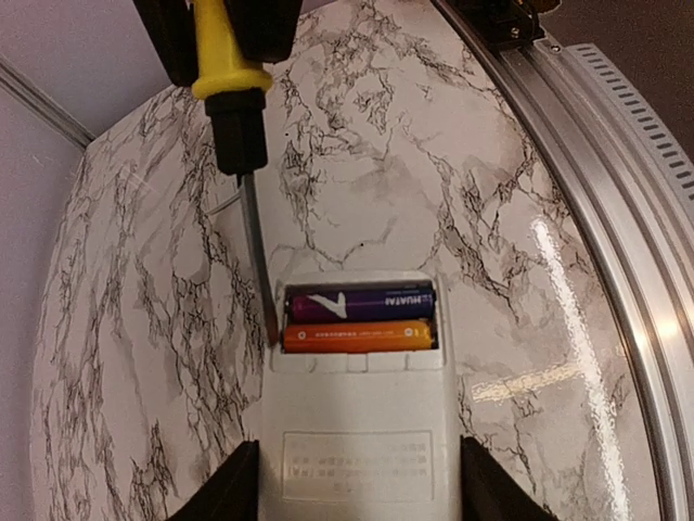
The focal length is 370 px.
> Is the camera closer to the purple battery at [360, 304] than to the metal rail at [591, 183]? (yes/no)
yes
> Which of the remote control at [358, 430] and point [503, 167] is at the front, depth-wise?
The remote control at [358, 430] is in front.
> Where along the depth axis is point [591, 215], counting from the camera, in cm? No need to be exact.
It's about 23 centimeters away.
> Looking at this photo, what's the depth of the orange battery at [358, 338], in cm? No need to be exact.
I'd estimate 10 centimeters.
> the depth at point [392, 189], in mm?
About 295 millimeters.
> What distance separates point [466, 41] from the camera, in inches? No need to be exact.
Looks like 13 inches.
